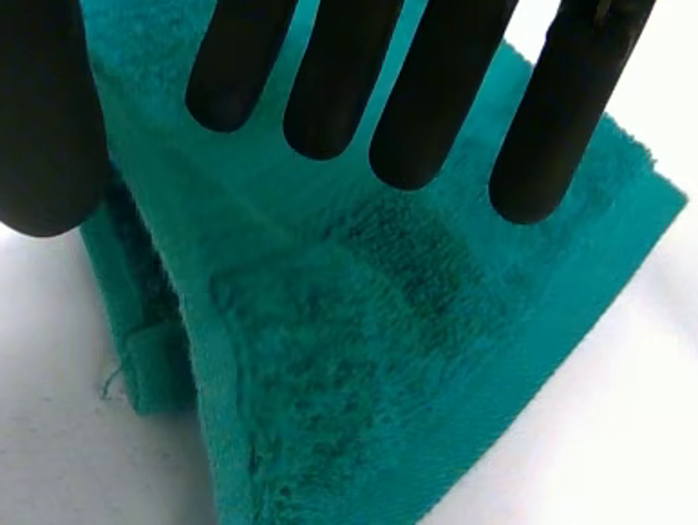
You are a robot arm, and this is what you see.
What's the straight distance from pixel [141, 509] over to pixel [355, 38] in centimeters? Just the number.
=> 9.7
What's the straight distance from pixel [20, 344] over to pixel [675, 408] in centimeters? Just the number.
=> 18.3
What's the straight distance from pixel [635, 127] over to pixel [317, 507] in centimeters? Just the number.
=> 24.2
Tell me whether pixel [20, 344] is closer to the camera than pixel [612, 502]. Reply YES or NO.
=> YES
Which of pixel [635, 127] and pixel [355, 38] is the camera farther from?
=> pixel [635, 127]
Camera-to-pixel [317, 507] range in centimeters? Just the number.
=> 14.4
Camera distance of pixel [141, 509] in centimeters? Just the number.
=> 13.2
